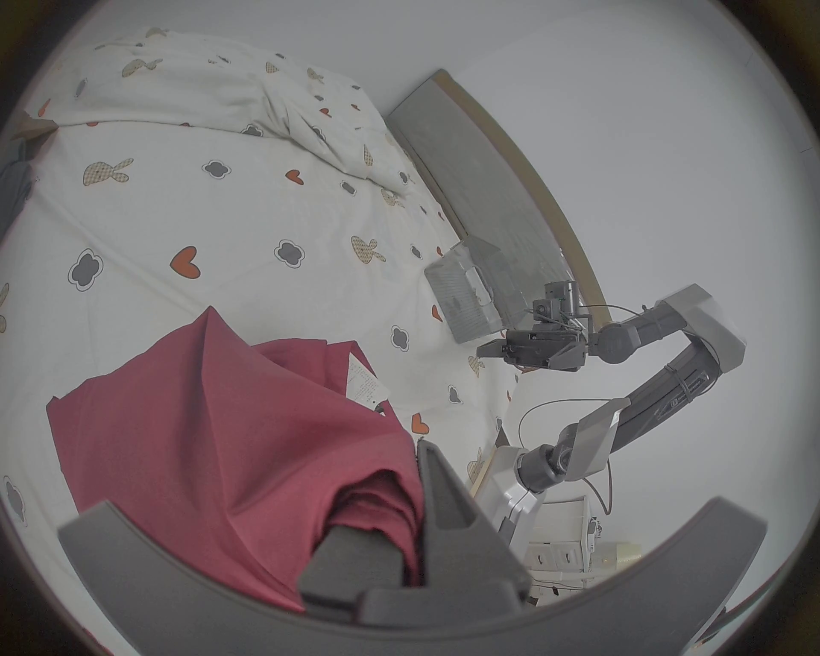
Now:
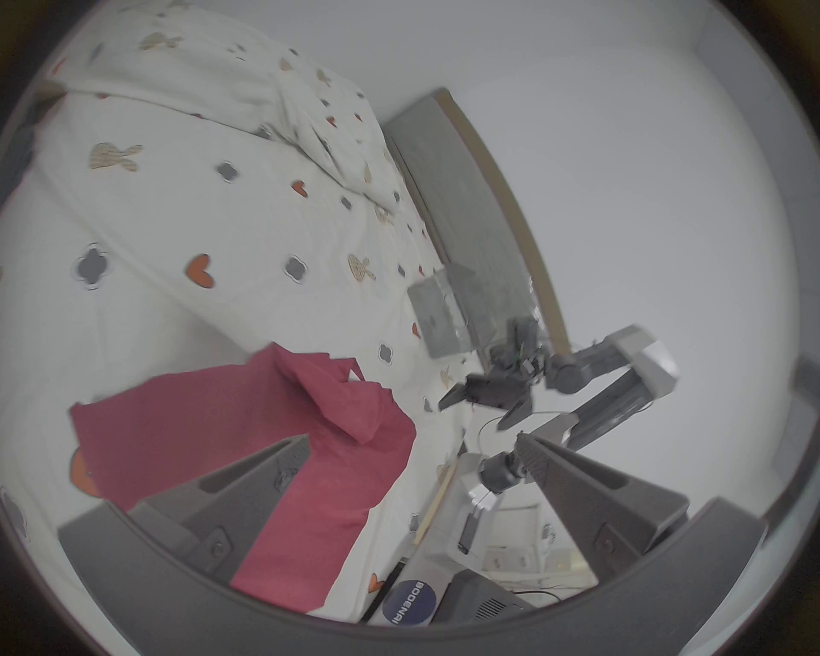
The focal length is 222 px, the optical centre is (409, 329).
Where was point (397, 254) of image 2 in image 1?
[410, 235]
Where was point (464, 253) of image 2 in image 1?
[486, 231]
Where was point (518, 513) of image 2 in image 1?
[563, 506]
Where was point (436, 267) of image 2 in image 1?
[454, 243]
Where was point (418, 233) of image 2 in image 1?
[434, 215]
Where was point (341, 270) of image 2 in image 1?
[344, 252]
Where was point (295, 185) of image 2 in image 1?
[289, 174]
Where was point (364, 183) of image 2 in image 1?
[364, 165]
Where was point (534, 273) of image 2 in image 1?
[564, 245]
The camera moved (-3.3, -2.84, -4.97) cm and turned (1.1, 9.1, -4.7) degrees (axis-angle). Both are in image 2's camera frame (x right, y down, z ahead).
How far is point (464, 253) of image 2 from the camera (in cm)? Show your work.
In image 1: (486, 231)
Lens distortion: small
Corrected for the turn = (486, 231) rotated by (-1.1, -9.1, 4.7) degrees = (455, 245)
Parallax in x = 455 − 464 = -9 px, too small to triangulate
Depth ≈ 95.7 cm
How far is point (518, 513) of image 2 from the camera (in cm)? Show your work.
In image 1: (563, 506)
Lens distortion: too large to triangulate
Depth ≈ 124.8 cm
